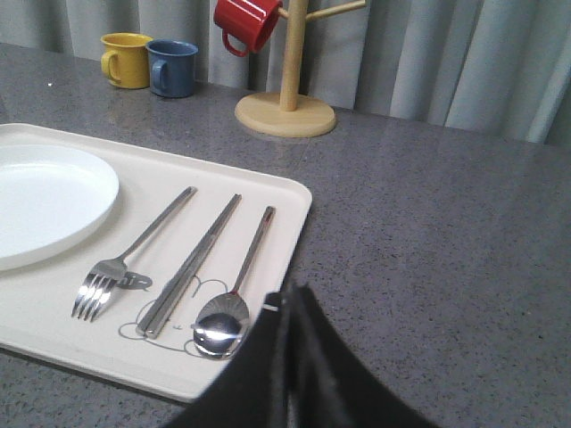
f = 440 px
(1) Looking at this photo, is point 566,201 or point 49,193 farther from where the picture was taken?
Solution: That would be point 566,201.
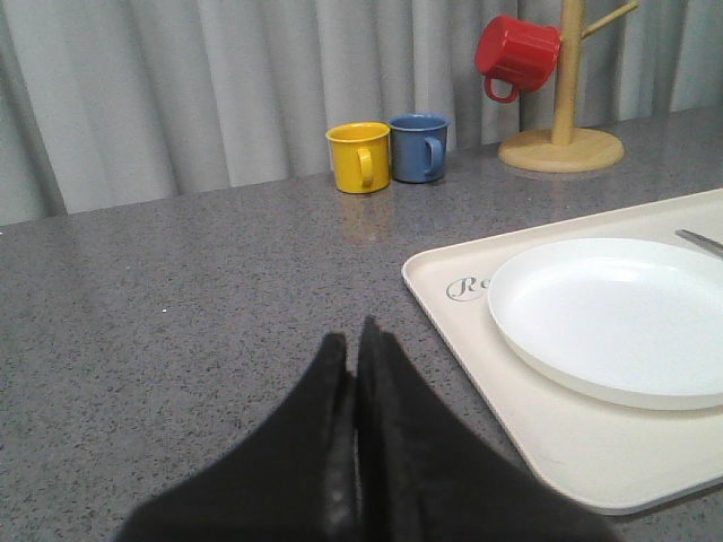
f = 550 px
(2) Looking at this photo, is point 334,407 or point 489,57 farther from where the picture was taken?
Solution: That would be point 489,57.
